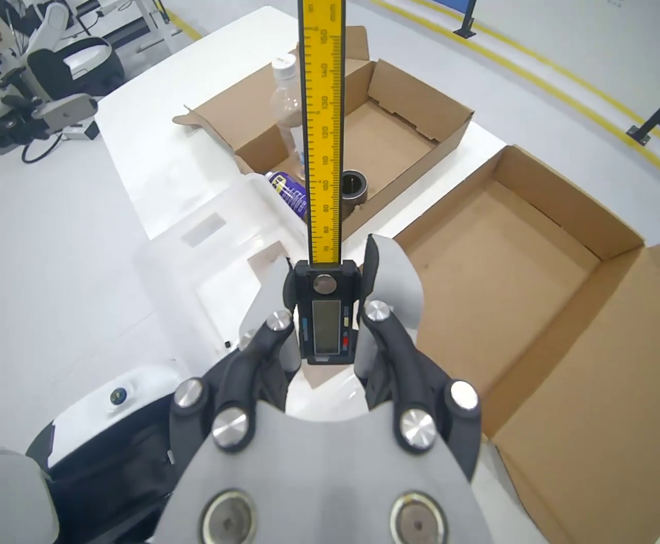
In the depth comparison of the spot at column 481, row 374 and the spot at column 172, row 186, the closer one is the spot at column 481, row 374.
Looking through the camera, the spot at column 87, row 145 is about 1662 millimeters away.
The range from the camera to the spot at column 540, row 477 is 211 millimeters.
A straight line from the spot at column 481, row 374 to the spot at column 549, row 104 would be 2098 millimeters long.
